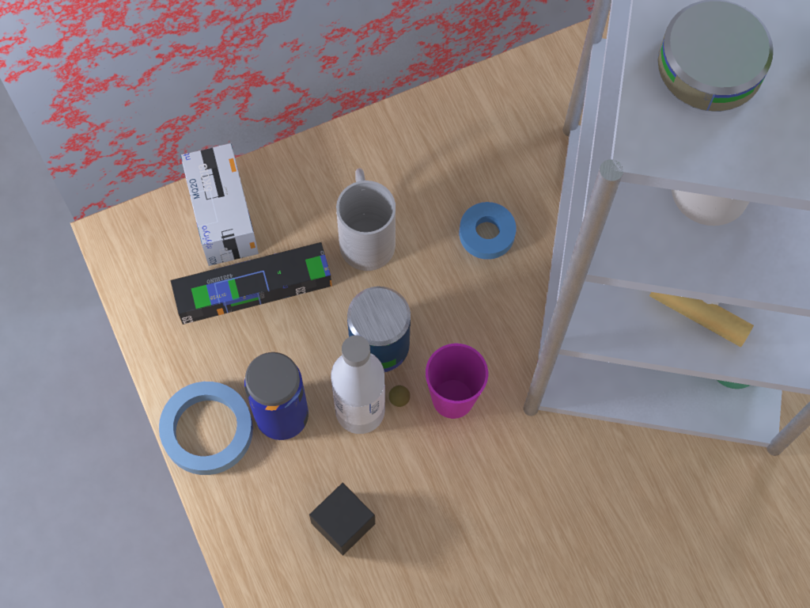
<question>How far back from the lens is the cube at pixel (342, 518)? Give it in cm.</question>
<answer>157 cm.</answer>
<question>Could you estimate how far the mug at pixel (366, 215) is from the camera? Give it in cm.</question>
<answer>175 cm.</answer>
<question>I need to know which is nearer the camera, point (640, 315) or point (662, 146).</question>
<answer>Point (662, 146).</answer>
